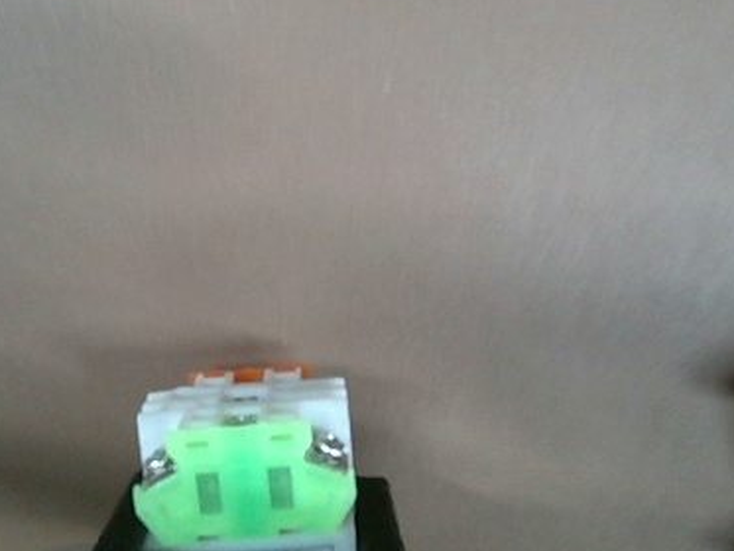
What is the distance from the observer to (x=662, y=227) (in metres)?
0.169

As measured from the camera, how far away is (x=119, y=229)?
0.154 metres

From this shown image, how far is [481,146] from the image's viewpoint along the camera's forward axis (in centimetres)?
16.0

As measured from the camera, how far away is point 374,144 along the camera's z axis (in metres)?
0.157

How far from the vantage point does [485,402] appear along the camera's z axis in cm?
17.1

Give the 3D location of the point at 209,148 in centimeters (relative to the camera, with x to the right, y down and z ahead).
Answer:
(-3.2, -2.6, 15.3)

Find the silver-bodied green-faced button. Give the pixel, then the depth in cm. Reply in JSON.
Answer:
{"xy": [244, 492], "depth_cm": 12.6}

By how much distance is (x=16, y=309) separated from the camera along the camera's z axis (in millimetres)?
154

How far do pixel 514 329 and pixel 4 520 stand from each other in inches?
4.69

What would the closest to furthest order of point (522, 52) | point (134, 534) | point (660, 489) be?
1. point (134, 534)
2. point (522, 52)
3. point (660, 489)

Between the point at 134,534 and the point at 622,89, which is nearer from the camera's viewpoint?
the point at 134,534

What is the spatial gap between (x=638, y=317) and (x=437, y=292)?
4.5cm

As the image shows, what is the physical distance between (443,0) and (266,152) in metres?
0.047

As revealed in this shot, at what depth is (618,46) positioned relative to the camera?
160mm

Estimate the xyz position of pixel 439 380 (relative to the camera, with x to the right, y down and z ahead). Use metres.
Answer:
(0.016, 0.023, 0.169)

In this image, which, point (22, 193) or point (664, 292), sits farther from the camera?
point (664, 292)

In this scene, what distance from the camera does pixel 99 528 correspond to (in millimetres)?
165

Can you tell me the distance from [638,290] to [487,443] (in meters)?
0.047
